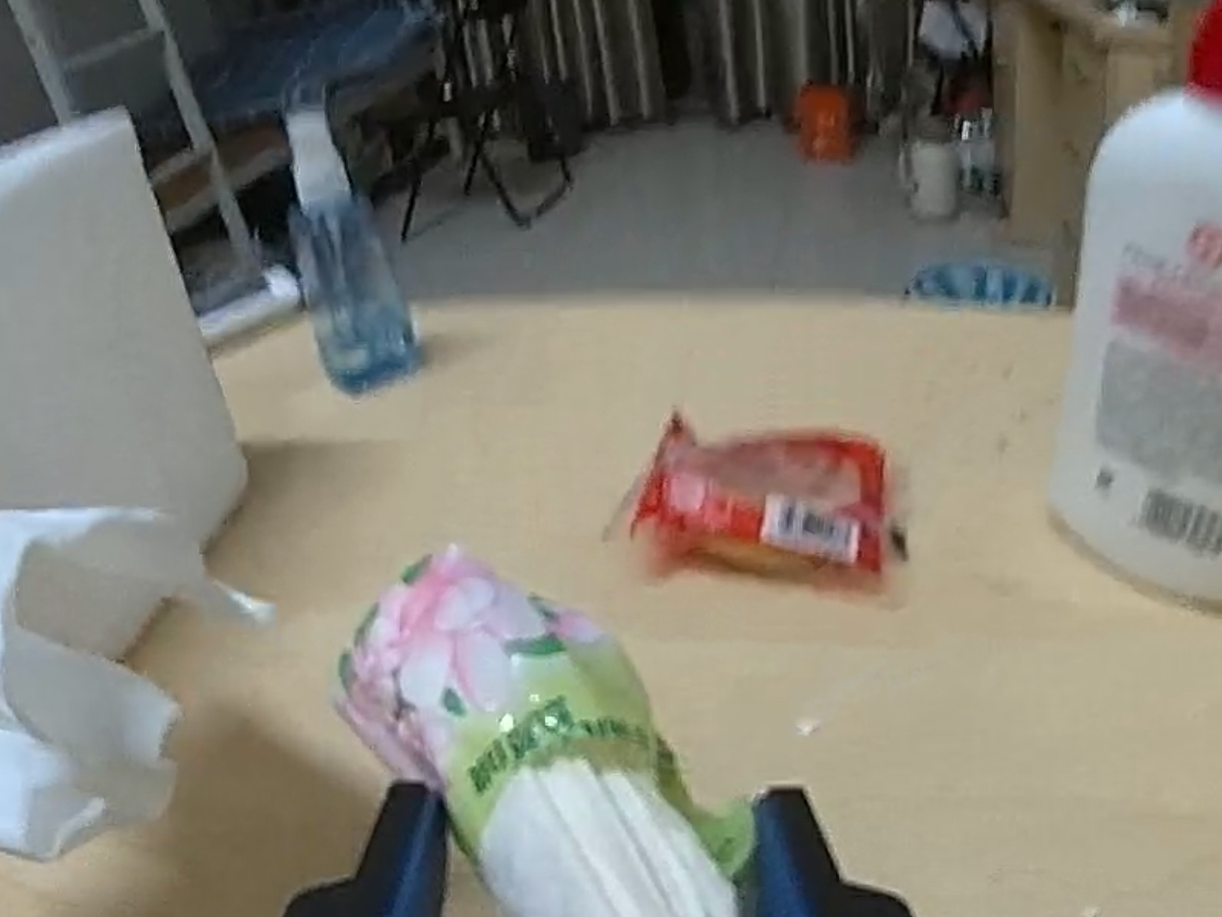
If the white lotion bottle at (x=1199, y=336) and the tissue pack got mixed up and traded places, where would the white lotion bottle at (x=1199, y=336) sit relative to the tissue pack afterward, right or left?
left

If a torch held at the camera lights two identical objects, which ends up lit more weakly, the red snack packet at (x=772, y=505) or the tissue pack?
the red snack packet

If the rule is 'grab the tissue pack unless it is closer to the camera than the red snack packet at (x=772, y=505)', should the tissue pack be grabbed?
no

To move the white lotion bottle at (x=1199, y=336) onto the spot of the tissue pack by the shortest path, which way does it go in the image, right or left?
left

